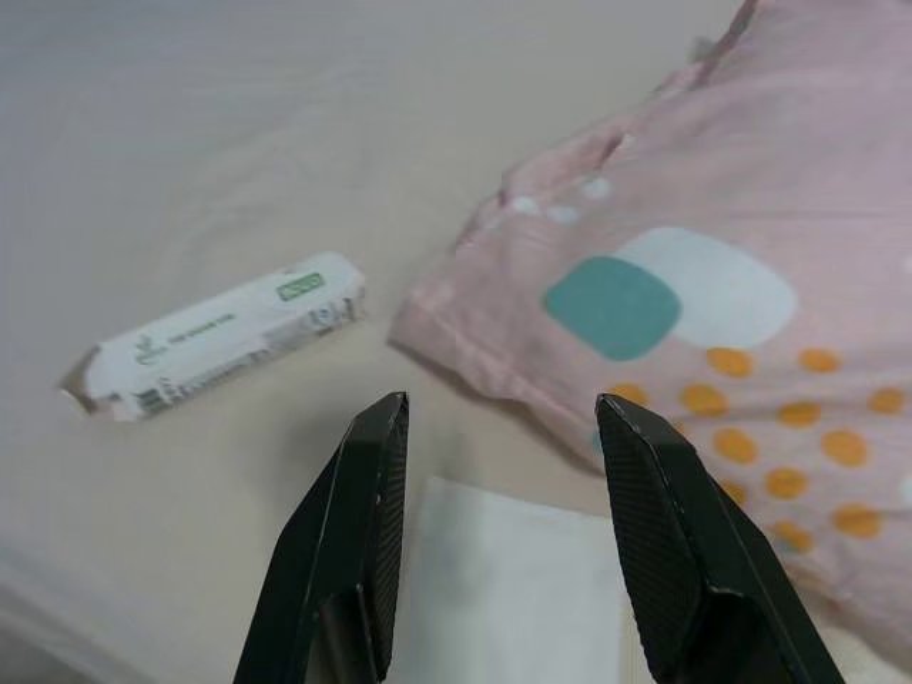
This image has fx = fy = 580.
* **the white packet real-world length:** 159 millimetres
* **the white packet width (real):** 43 millimetres
